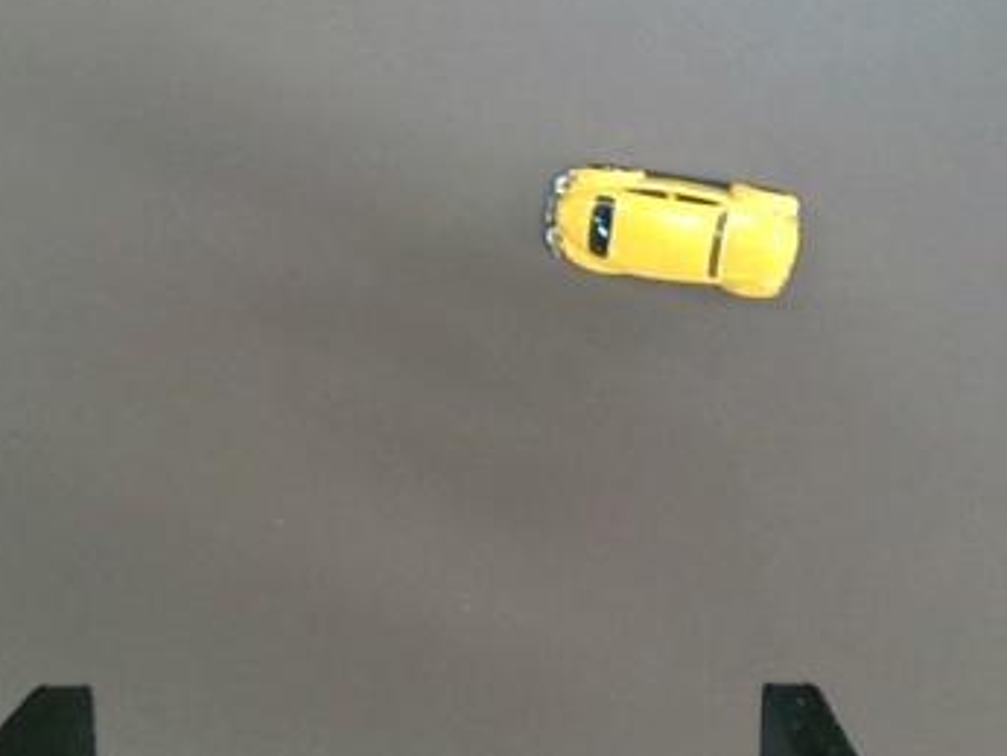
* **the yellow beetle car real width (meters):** 0.043
